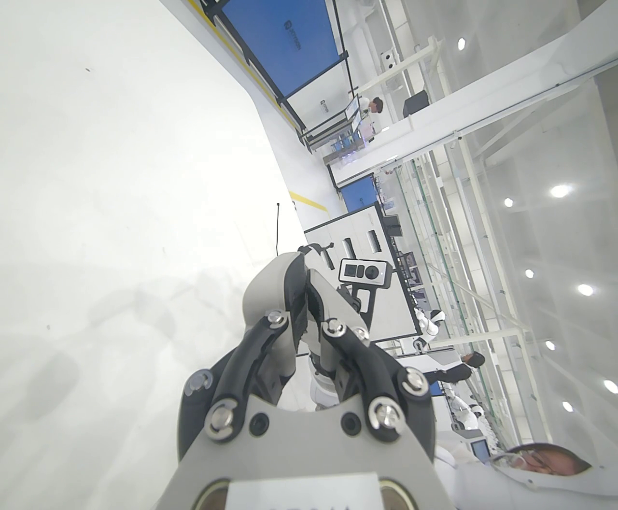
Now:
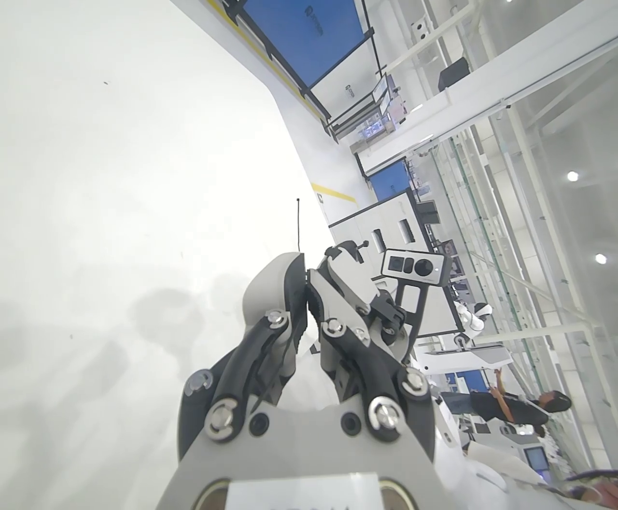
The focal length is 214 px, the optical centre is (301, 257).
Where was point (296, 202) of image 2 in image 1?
[275, 206]
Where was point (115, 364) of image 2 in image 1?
[97, 361]
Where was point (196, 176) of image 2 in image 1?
[181, 175]
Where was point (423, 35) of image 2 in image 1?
[390, 65]
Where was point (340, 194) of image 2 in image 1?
[312, 203]
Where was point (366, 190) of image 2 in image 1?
[337, 200]
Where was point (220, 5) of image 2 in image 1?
[199, 4]
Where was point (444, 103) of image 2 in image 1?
[408, 128]
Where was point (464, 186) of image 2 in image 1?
[423, 204]
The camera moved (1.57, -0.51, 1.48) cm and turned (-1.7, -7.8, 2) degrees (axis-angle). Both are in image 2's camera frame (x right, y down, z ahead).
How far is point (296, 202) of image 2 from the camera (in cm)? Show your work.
Same point in image 1: (275, 206)
Lens distortion: small
With the camera's turn undone = (275, 206) rotated by (1.7, 7.8, -2) degrees = (302, 200)
Parallax in x = 302 − 296 = 6 px, too small to triangulate
Depth by eye ≈ 44.9 cm
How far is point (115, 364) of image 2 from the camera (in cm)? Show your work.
Same point in image 1: (97, 361)
Lens distortion: small
With the camera's turn undone = (97, 361) rotated by (1.7, 7.8, -2) degrees = (152, 349)
Parallax in x = 152 − 115 = 37 px
Pixels from centre = 152 − 301 = -149 px
Depth = (focal length × move right − pixels from centre × move ahead) ÷ parallax = (214 × 1.57 − (-149) × 1.48) ÷ 37 = (335.98 − (-220.52)) ÷ 37 = 556.5 ÷ 37 = 15.0 cm
